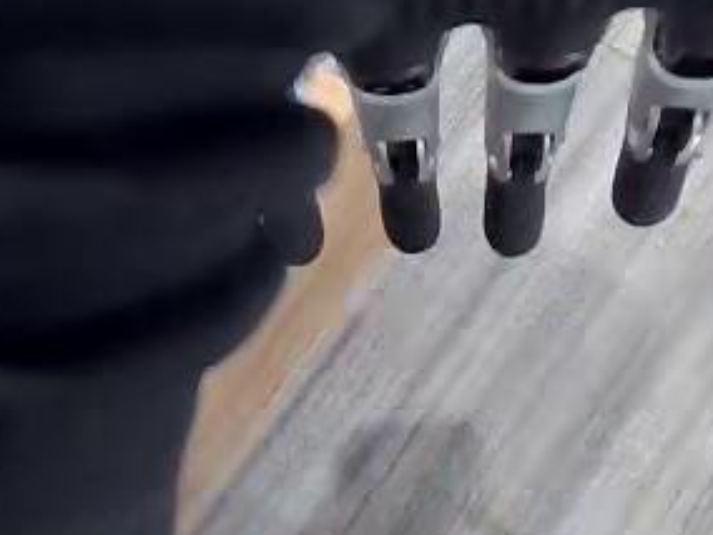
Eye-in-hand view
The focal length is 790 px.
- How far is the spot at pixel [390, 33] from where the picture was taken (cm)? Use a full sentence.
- Measured from the camera, the spot at pixel [390, 33] is 9.5 centimetres away.
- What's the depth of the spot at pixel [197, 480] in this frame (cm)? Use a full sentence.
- The distance from the camera to the spot at pixel [197, 480] is 58.2 centimetres.
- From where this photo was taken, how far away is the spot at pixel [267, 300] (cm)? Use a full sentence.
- The spot at pixel [267, 300] is at a depth of 7.0 centimetres.
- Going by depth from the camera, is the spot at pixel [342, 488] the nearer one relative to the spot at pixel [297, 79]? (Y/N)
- N
